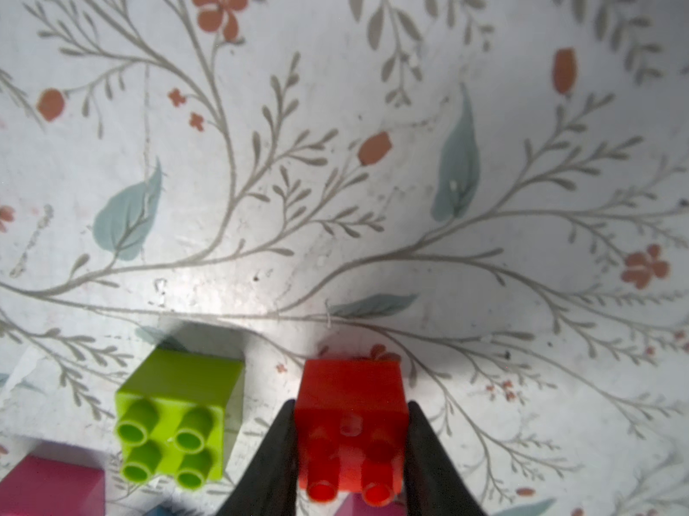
point (75,389) depth (from camera) ... 11 centimetres
measured depth of point (247,152) ... 8 centimetres
nearer the camera, point (461,453) or point (257,317) ... Point (257,317)
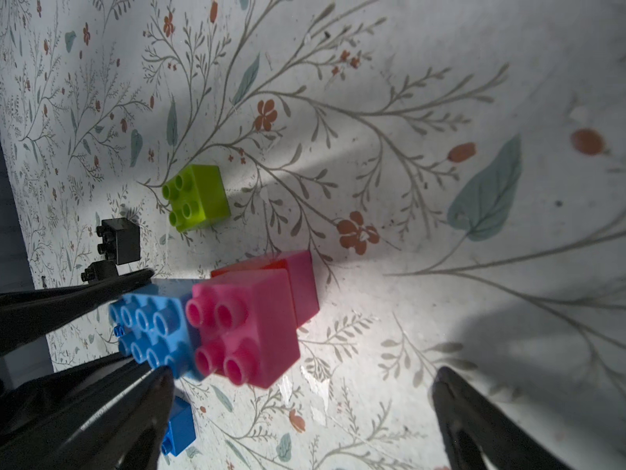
point (522,392) depth (from camera) ... 10 centimetres
measured depth of point (145,273) ... 17 centimetres
nearer the camera, point (316,307) or point (479,230) ... Point (479,230)
